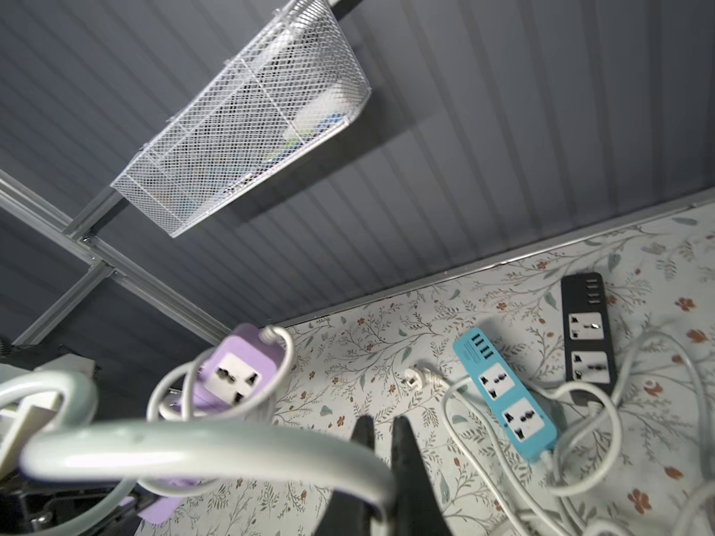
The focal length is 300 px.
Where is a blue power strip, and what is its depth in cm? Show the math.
Pixel: (529, 429)
Endpoints: (488, 405), (521, 382)
Size in pixels = √((521 - 488)² + (405 - 382)²) = 40 px
Physical size ≈ 4.8 cm
Distance from the camera = focal length · physical size / size in pixels = 300 · 4.8 / 40 = 36.0 cm
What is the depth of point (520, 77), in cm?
38.3
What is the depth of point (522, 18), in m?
0.344
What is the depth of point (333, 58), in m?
0.329
